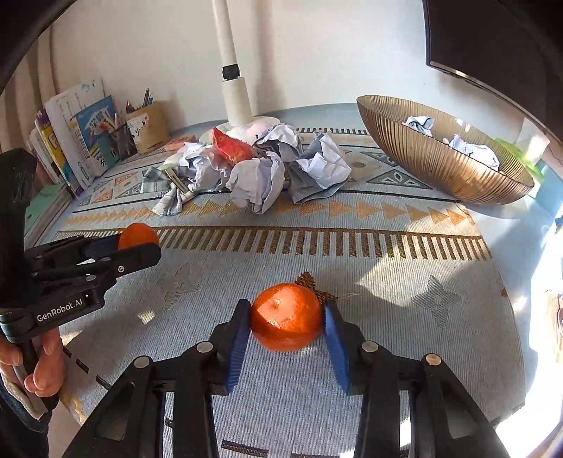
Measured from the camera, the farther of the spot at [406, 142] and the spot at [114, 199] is the spot at [114, 199].
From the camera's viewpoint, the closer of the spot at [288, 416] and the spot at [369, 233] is the spot at [288, 416].
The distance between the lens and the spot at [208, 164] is 20 cm.
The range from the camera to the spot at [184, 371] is 6 cm.
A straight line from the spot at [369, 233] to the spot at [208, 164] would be 17 cm long.
